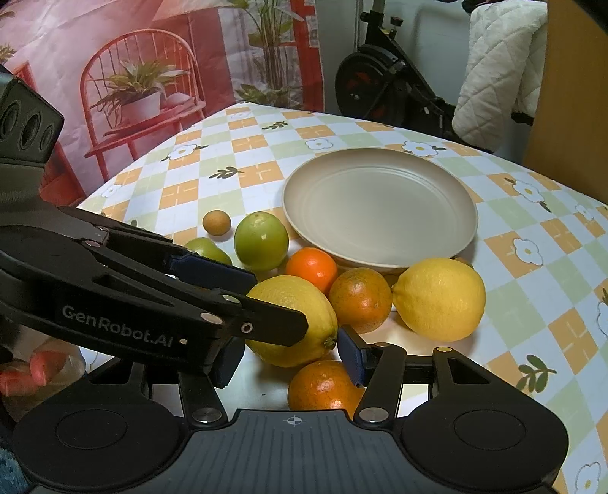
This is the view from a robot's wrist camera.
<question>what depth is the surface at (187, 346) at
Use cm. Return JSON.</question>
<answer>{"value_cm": 8.3}</answer>
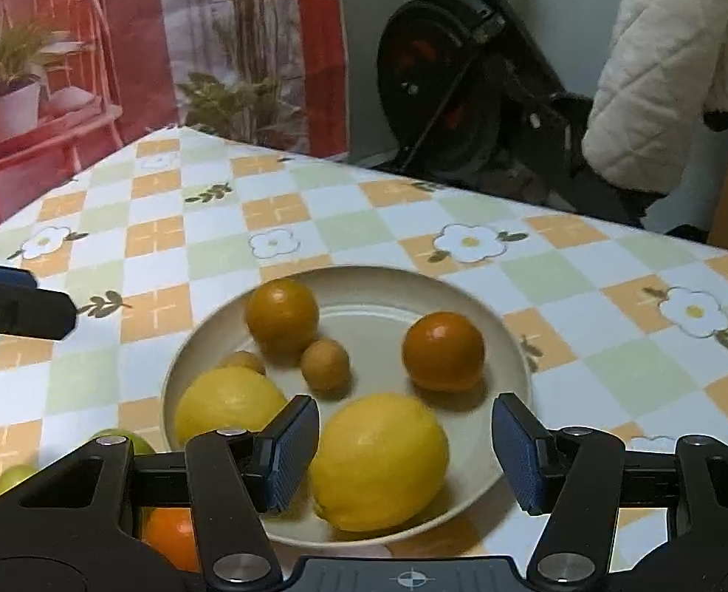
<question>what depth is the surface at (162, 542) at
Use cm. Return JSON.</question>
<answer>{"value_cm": 20.9}</answer>
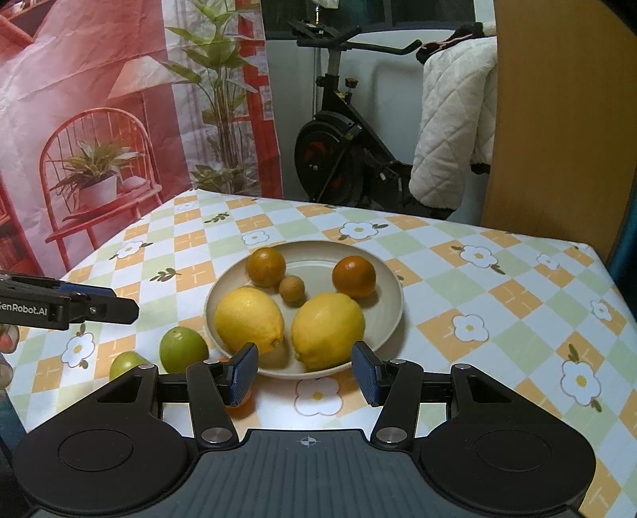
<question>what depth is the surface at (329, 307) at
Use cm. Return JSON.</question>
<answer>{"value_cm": 22.9}</answer>
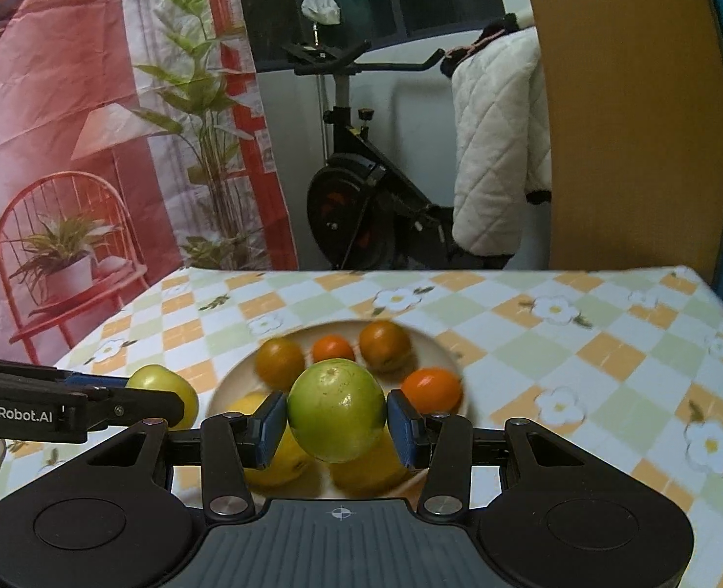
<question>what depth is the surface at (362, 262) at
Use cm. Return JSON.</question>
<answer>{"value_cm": 142.2}</answer>
